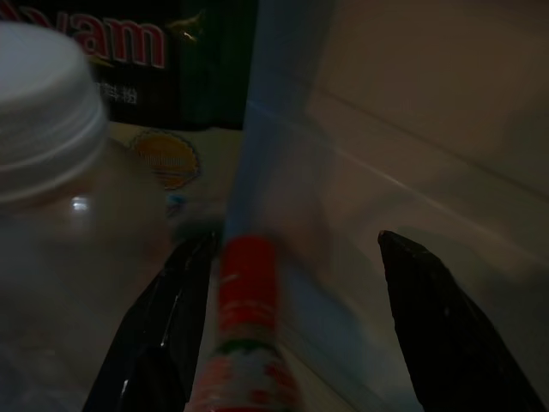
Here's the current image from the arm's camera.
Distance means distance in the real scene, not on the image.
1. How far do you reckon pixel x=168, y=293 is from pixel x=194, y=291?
Looks like 9 mm.
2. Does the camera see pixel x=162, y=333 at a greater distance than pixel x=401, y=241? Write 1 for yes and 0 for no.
0
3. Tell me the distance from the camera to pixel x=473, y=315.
I'd estimate 71 mm.
